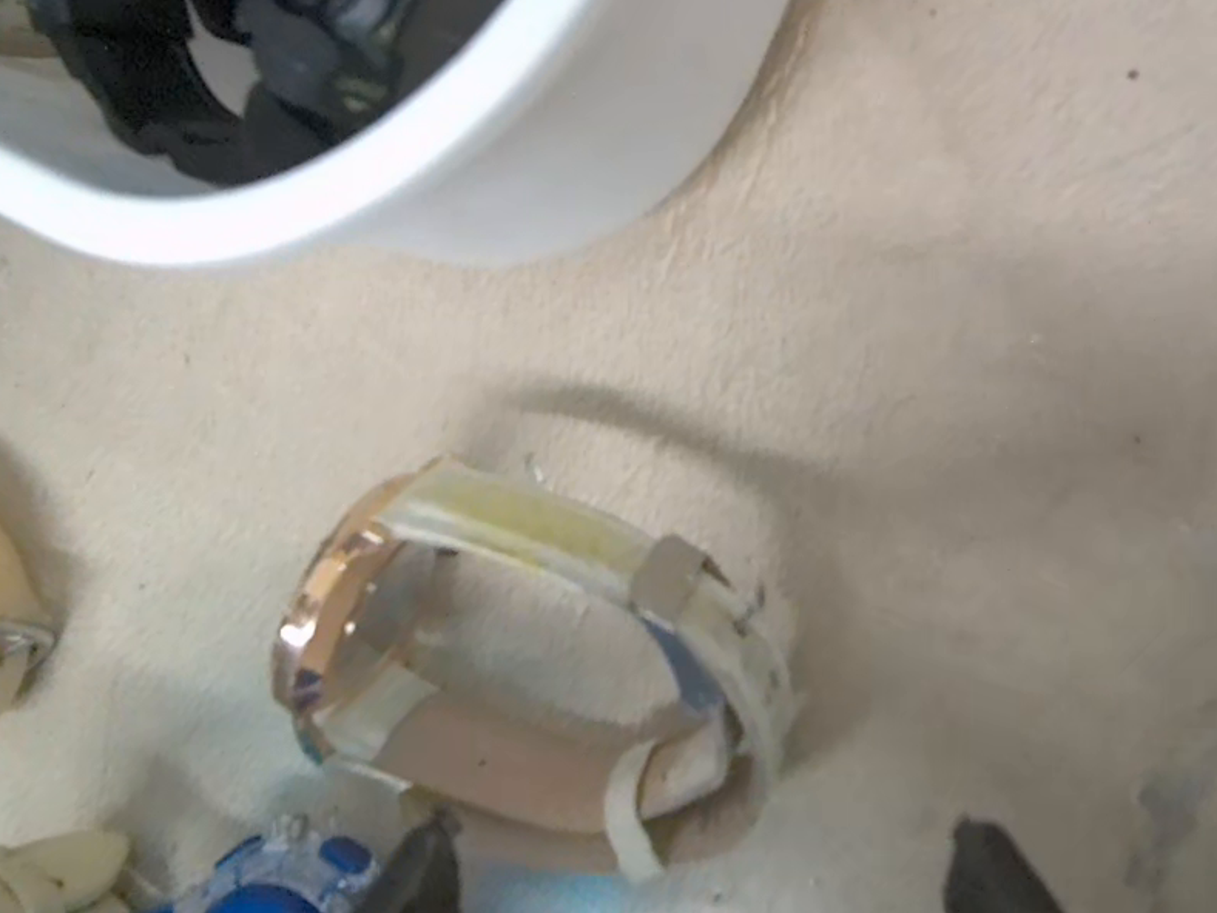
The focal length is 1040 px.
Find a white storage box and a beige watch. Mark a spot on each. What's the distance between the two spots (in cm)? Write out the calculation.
White storage box: pixel (563, 182), depth ≈ 11.7 cm
Beige watch: pixel (554, 799), depth ≈ 13.5 cm
Difference in the image plane ≈ 7.3 cm
Depth difference = 13.5 − 11.7 = 1.8 cm
Total distance = √(difference in the image plane² + depth difference²) = √(7.3² + 1.8²) = 7.5 cm
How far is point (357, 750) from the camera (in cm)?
14.0
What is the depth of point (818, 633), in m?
0.137
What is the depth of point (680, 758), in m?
0.129
